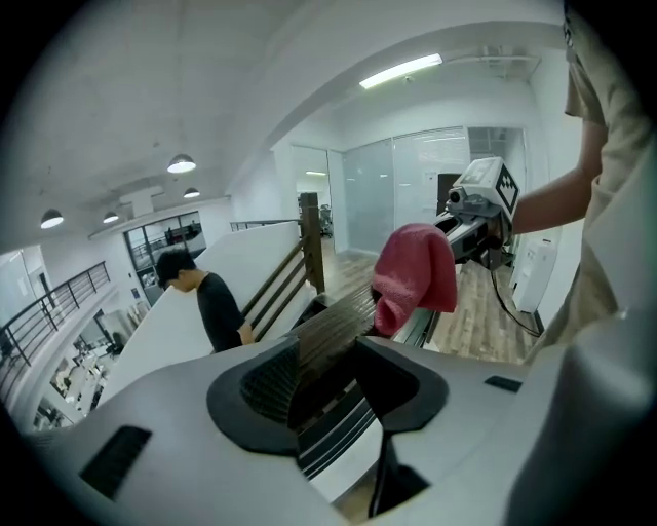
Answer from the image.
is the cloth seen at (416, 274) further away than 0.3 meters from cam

no

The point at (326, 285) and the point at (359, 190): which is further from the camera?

the point at (359, 190)

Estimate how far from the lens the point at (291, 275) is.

1.84 meters

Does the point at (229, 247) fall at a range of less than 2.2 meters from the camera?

yes

